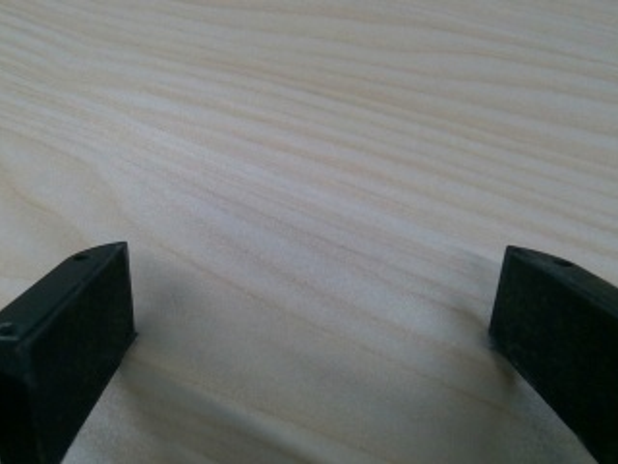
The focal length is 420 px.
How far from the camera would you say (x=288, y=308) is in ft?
0.334

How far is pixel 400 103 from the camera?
0.138 m

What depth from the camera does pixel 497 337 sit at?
101 millimetres

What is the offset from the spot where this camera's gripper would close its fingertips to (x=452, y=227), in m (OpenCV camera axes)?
(0.040, -0.010, 0.004)

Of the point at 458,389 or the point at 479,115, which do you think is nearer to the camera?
the point at 458,389

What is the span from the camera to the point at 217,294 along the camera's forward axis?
10.2 centimetres

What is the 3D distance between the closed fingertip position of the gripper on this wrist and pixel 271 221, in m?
0.014

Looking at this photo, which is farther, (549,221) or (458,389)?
(549,221)

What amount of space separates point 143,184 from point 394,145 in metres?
0.075

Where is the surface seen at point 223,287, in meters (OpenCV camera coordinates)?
(-0.021, 0.014, 0.103)

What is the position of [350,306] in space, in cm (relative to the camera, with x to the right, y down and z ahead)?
(1.0, 1.8, 10.4)

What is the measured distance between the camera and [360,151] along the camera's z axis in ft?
0.417

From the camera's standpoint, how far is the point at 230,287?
0.338 ft

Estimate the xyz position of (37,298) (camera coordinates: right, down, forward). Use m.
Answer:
(-0.042, 0.010, 0.061)

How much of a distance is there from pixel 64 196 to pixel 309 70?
0.088 metres

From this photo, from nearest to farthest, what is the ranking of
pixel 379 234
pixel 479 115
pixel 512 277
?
pixel 512 277 → pixel 379 234 → pixel 479 115

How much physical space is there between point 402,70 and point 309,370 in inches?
4.12

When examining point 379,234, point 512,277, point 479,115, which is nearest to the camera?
point 512,277

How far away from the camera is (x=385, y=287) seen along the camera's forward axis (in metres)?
0.107

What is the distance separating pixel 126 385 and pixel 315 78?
0.109 meters

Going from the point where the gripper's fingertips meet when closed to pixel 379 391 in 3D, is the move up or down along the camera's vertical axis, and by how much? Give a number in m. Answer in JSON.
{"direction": "down", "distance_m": 0.027}

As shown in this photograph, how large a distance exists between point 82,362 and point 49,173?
0.074 metres

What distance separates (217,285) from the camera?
0.103 meters

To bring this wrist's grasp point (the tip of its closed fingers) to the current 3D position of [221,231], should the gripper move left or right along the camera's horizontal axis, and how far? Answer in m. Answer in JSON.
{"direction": "left", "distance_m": 0.022}

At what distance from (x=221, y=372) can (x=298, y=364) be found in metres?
0.018

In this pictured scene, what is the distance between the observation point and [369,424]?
3.59 inches

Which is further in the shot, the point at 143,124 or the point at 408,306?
the point at 143,124
